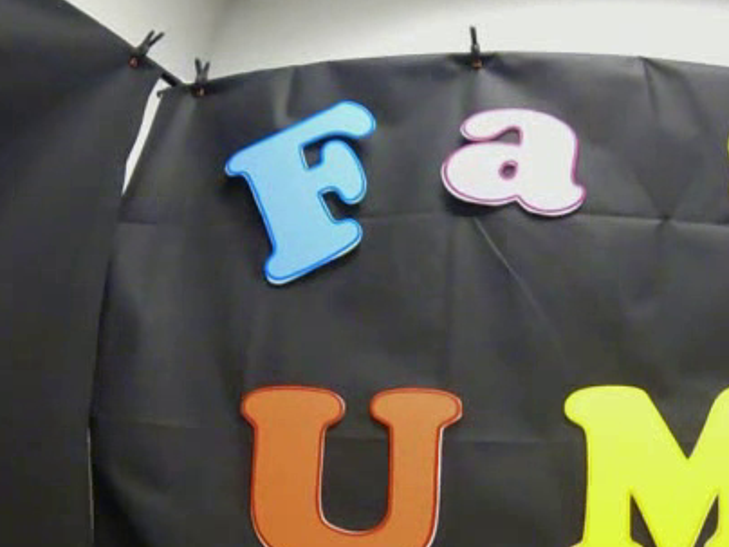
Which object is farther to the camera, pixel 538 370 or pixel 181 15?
pixel 181 15

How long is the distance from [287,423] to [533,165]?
558 millimetres

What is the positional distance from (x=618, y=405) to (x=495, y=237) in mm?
316

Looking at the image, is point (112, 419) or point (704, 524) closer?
point (704, 524)

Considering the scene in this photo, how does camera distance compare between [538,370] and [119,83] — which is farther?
[119,83]

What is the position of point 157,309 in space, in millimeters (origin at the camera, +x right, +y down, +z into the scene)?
(-323, 50, 860)

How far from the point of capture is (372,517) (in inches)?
26.77

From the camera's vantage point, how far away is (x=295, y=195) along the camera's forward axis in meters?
0.917

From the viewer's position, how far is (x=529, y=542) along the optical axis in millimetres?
623

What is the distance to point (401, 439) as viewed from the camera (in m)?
0.710

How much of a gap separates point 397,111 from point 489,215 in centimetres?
28.7

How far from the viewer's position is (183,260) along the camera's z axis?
90.3 centimetres

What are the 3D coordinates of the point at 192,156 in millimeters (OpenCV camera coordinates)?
(-315, -250, 1001)

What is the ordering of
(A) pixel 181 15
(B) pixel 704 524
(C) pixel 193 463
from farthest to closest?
(A) pixel 181 15, (C) pixel 193 463, (B) pixel 704 524

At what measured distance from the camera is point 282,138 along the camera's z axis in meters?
0.976

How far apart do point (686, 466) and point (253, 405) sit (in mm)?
594

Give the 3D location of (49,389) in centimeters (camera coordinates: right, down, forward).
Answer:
(-46.5, 15.8, 73.5)

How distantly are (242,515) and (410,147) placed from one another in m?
0.674

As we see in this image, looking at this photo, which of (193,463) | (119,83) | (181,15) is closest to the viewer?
(193,463)

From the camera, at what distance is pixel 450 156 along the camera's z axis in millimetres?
882

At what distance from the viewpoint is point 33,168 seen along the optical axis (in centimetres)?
78.1

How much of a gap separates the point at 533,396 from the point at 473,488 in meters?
0.157

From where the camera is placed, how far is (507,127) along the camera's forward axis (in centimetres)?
88.6
